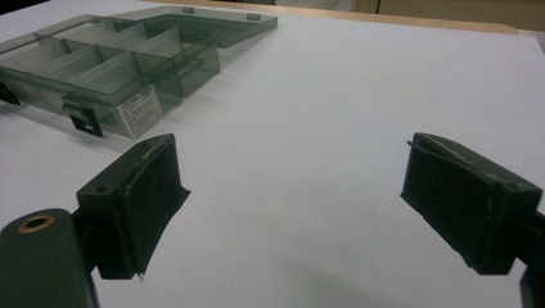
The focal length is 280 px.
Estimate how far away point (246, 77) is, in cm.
28.7
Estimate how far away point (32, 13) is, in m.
0.50
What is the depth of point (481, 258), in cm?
7.3
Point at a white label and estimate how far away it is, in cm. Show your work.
Position in the image: (140, 112)
Endpoints: (125, 123), (157, 101)
Apparent span = √((157 − 125)² + (123 − 101)²) = 39 px
Physical span ≈ 3.1 cm
Distance = focal length × physical span ÷ apparent span = 280 × 3.1 ÷ 39 = 22.3 cm
